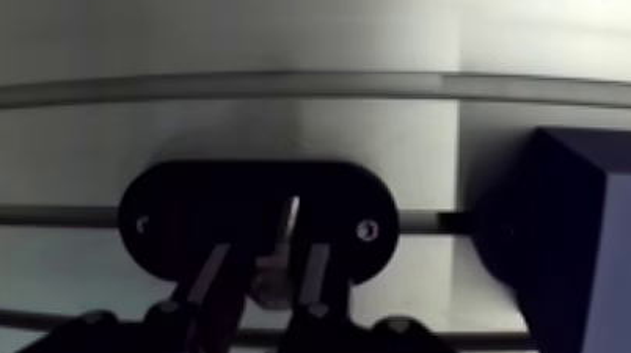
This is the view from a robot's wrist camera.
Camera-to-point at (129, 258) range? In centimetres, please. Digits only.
23.3
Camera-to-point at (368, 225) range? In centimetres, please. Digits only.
21.0
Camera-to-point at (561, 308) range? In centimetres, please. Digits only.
16.7
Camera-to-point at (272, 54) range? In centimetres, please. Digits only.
20.7
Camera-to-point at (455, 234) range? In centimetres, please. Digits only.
21.7
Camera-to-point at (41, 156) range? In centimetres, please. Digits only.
22.6
